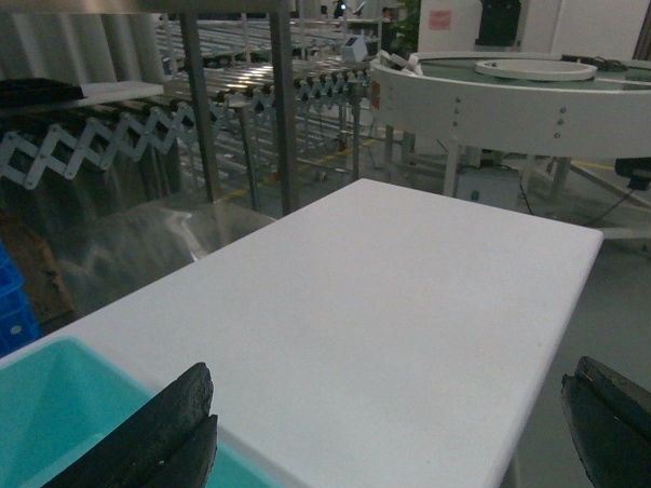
Question: How big is the sideways gap from the hand to the light turquoise plastic box seen at (x=63, y=394), and which way? Tell me briefly.
Answer: Close to 24 cm to the left.

Question: Would moving the gripper 30 cm in its pointing direction leave it still before the light turquoise plastic box seen at (x=63, y=394)? Return a boolean.
Answer: false

Question: Compute the up-down displacement of the light turquoise plastic box seen at (x=63, y=394) from the gripper's pointing axis in the end effector's frame. Tell me briefly.
Answer: About 19 cm down.

